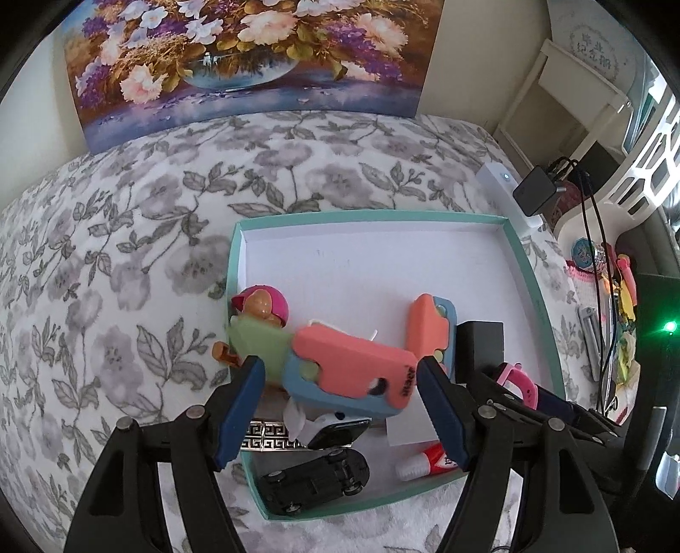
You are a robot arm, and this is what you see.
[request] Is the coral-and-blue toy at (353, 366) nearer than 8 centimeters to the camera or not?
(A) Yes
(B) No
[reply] (B)
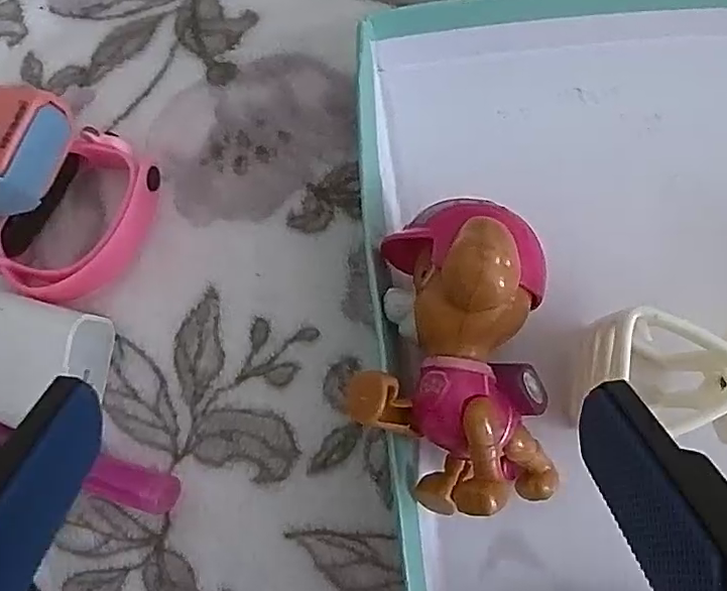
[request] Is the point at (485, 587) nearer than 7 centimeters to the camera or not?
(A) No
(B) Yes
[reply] (A)
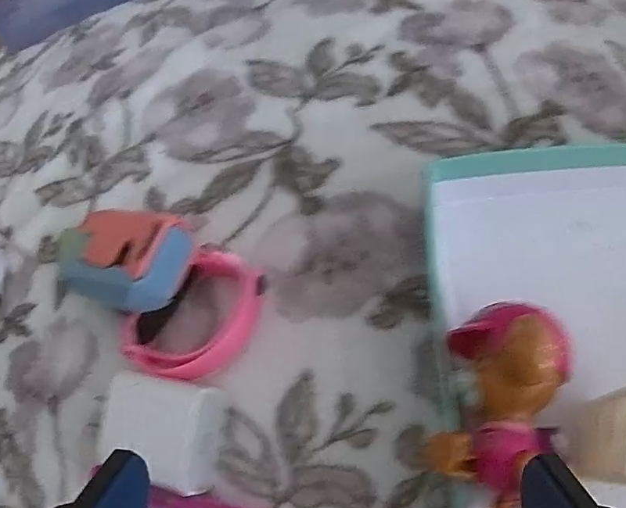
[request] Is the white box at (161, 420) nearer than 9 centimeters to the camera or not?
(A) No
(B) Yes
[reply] (A)
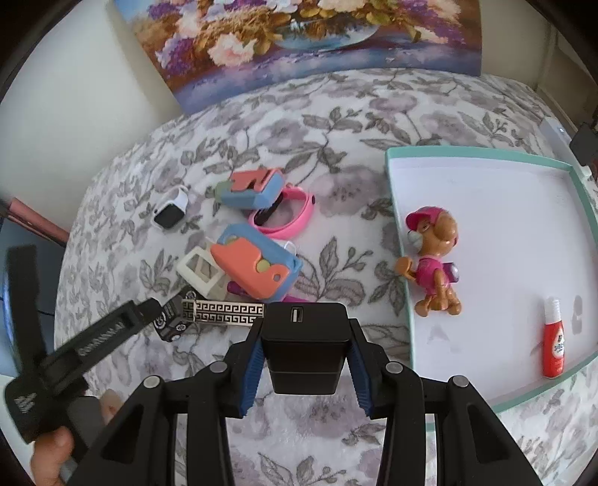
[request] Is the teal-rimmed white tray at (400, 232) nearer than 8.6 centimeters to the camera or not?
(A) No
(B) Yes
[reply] (A)
